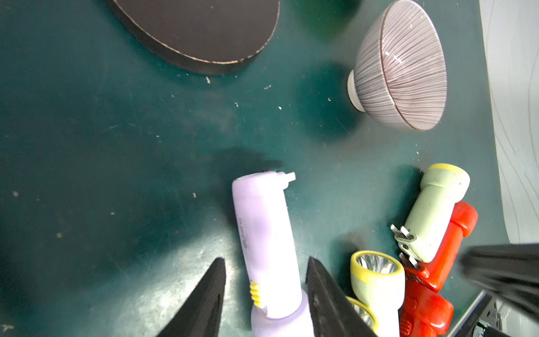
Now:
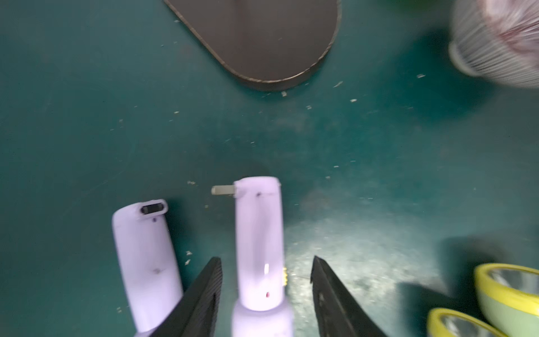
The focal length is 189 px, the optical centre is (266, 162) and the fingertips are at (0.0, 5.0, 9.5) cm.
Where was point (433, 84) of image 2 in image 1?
[336, 109]
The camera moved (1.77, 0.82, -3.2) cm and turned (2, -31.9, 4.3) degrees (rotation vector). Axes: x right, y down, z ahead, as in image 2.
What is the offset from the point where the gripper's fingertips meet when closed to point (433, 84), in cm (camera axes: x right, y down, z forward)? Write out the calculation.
Same point in image 1: (336, 109)
Lens distortion: small
Without the rotation = (336, 109) rotated by (-2, 31.9, -4.3) degrees = (499, 78)
Shift in x = 499 - 433 = 66 px
Pixels from centre = 499 - 266 = 233 px
Depth = (focal length * move right - pixels from centre * move ahead) / shift = (189 * 1.77 - 233 * (-3.2)) / 66 = (334.53 - (-745.6)) / 66 = 1080.13 / 66 = 16.4 cm
Right of the camera: about 14.6 cm
Down from the camera: about -6.4 cm
From the fingertips = (right, down, depth) - fingertips = (14.6, -6.4, 16.4) - (0.0, 5.0, 9.5) = (14.6, -11.4, 6.9) cm
Between the fingers? no
